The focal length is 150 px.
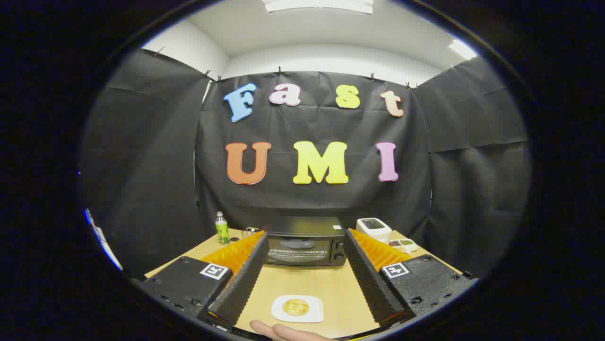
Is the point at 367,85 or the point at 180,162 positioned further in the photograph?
the point at 367,85

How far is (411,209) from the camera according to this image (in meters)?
0.940

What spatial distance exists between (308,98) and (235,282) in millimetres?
1256

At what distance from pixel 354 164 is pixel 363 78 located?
961 millimetres

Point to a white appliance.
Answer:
[374,228]

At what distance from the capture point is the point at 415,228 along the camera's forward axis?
92.9 cm

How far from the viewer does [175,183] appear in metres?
0.742

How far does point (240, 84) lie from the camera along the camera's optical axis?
104.4cm

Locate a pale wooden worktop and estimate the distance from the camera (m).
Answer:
(331, 284), 0.420 m

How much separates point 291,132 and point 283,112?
19.2 centimetres

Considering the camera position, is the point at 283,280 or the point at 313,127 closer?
the point at 283,280

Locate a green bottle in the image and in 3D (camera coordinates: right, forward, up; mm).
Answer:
(222, 228), at (-416, 649, -294)

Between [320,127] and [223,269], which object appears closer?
[223,269]

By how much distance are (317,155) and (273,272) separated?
81.0cm

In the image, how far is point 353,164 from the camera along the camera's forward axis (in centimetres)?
99.4

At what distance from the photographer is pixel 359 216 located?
3.081 ft

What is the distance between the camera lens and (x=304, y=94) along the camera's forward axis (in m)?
1.057

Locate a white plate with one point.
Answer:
(313,315)

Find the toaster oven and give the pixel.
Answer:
(305, 245)

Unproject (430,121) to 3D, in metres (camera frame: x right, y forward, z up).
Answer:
(1.059, 0.916, 0.535)

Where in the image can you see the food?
(296, 307)

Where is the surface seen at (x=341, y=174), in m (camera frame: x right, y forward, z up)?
(0.227, 0.982, 0.020)

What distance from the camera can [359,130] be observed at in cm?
104.4
